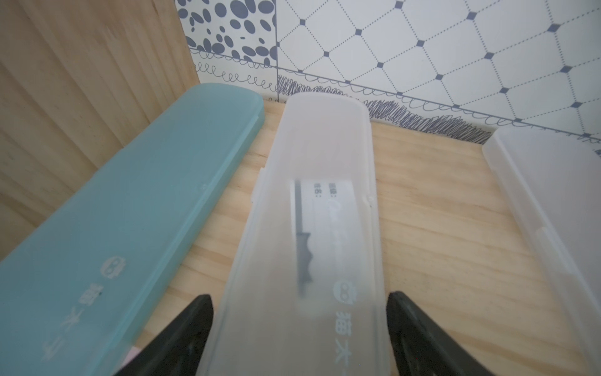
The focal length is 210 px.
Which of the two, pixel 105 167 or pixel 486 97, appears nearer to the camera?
pixel 105 167

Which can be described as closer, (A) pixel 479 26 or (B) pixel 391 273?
(B) pixel 391 273

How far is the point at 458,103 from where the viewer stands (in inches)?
10.19

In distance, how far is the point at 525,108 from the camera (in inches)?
9.47

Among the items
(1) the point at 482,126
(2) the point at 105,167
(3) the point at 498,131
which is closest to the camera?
(2) the point at 105,167

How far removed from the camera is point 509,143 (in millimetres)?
167

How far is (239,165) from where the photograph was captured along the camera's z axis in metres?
0.165

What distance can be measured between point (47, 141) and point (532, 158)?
0.317 meters

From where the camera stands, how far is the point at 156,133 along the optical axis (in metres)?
0.156

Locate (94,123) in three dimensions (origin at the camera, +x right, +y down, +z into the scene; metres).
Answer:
(-0.132, -0.036, 0.136)

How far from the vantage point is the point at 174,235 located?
0.367 ft

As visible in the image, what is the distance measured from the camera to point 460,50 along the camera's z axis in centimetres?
22.4

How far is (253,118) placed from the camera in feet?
0.572

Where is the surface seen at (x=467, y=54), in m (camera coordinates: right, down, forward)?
(0.182, -0.128, 0.223)

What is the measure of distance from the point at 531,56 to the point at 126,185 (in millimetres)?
367

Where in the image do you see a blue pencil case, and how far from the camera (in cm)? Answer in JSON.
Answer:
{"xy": [113, 227], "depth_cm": 11.1}

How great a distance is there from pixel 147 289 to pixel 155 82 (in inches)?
5.98
